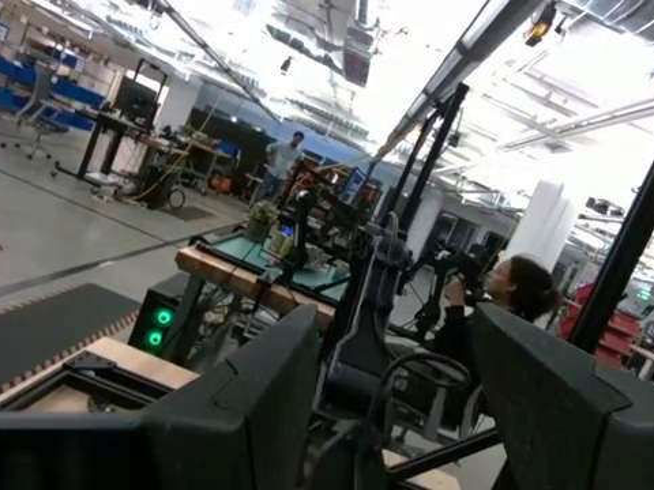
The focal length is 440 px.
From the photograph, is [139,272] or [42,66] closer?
[139,272]

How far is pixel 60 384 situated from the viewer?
0.711 m

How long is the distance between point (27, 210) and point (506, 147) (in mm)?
5068

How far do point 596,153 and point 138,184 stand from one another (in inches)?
212.45

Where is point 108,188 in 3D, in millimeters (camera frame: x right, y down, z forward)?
(-2610, -678, 5499)

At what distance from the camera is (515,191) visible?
17.559 feet

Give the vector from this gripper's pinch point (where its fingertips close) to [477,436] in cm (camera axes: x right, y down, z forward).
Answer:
(22.9, 29.5, 59.4)

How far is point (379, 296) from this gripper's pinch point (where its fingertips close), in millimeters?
411

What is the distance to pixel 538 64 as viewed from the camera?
383.1 cm

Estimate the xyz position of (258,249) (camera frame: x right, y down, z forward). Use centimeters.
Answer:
(-33.6, 2.4, 223.0)

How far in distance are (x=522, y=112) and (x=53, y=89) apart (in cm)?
548.8

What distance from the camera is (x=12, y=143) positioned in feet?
19.162

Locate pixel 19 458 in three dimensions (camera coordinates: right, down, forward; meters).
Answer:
(-0.025, 0.017, 0.038)

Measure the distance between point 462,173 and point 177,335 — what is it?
15.075 ft

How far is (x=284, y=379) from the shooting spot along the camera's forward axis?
0.072 m

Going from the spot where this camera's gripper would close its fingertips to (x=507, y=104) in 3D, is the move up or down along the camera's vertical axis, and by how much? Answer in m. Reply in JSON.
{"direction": "up", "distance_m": 1.559}

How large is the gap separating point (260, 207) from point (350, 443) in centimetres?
224.5

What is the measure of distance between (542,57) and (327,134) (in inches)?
112.08

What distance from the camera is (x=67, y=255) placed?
3.588 m

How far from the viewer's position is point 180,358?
2.192m

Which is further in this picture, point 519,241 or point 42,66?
point 42,66

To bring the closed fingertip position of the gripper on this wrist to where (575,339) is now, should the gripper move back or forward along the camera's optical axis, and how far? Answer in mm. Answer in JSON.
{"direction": "forward", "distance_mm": 559}

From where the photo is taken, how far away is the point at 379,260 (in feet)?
1.804

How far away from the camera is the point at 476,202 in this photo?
5.628 m

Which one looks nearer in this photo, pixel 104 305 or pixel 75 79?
pixel 104 305

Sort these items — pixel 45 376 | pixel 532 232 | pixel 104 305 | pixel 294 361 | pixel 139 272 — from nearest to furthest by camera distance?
pixel 294 361 → pixel 45 376 → pixel 104 305 → pixel 139 272 → pixel 532 232

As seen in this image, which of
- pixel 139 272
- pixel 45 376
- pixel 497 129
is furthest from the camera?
pixel 497 129
